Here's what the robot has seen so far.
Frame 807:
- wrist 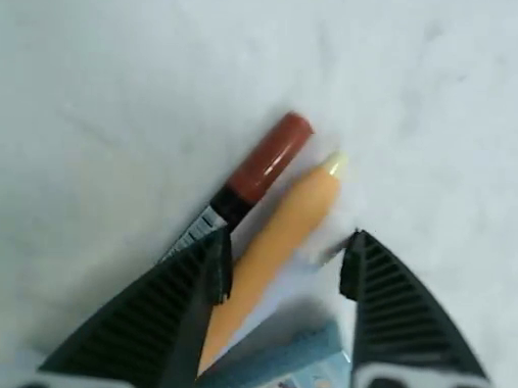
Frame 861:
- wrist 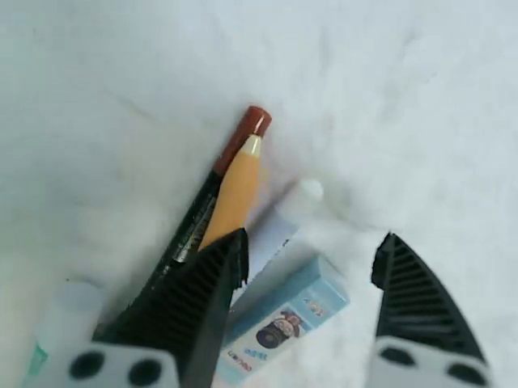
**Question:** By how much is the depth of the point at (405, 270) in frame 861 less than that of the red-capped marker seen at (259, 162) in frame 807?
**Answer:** 0.02 m

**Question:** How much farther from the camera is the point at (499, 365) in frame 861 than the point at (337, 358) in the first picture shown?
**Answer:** 0.02 m

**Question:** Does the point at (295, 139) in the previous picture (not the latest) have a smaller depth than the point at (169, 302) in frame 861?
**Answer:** No

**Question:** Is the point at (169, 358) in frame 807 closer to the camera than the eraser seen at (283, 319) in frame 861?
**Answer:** Yes

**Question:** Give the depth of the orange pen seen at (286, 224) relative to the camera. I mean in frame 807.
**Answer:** 0.13 m

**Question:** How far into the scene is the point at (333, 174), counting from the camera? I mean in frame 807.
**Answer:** 0.13 m

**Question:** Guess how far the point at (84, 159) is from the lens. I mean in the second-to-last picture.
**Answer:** 0.14 m

